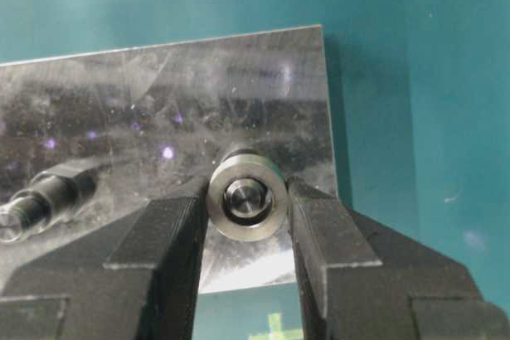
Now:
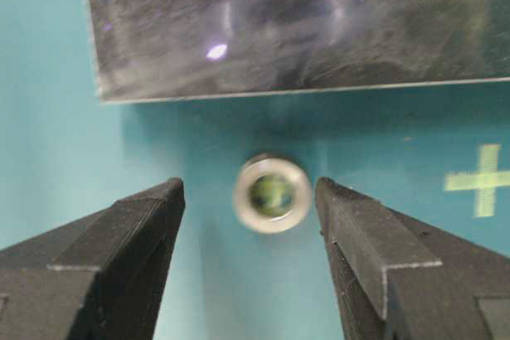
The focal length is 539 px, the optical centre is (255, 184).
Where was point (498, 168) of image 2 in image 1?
[283, 329]
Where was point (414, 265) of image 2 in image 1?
on the gripper
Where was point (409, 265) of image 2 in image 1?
on the gripper
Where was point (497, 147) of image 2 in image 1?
[280, 314]
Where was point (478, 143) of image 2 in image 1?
[266, 313]
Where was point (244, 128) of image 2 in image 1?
hidden
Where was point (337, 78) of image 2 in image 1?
hidden
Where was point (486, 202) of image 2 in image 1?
out of view
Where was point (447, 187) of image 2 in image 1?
out of view
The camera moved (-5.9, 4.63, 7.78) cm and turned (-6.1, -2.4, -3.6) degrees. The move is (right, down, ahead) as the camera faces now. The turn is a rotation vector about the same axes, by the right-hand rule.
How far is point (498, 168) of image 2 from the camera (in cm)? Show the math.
Match in image 1: (283, 329)
Lens distortion: small
Corrected for the turn = (283, 329) rotated by (6.1, 2.4, 3.6) degrees = (298, 271)
Shift in x = 298 − 498 = -200 px
Pixels from centre = 298 − 255 = 43 px
Depth = (focal length × move right − pixels from centre × move ahead) ÷ shift = (539 × (-5.9) − 43 × 7.78) ÷ (-200) = (-3180.1 − 334.54) ÷ (-200) = -3514.64 ÷ (-200) = 17.6 cm
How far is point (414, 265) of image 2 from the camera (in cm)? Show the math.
Match in image 1: it moves with the camera, so can't triangulate
Depth ≈ 9.1 cm
